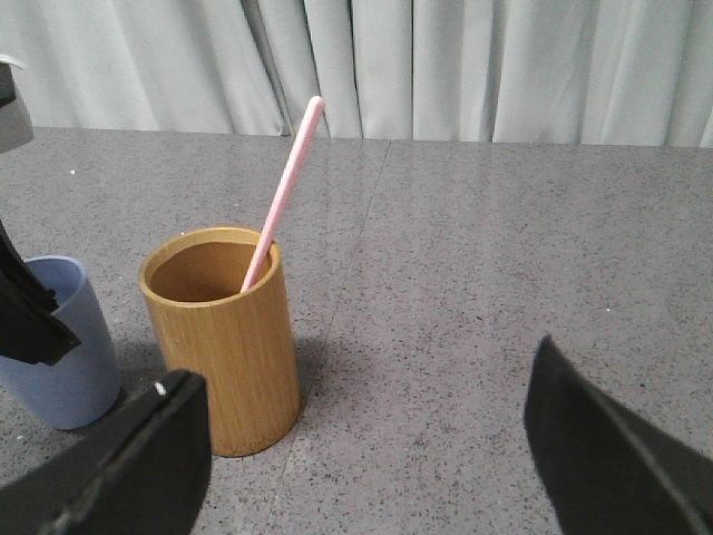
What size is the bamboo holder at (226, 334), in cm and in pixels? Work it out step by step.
Actual size ≈ 14.9 cm
Edges: (204, 228), (237, 454)
Size in the image = √((237 - 204)² + (454 - 228)²) = 228 px
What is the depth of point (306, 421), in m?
0.385
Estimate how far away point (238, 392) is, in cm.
33.2
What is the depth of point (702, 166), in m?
0.659
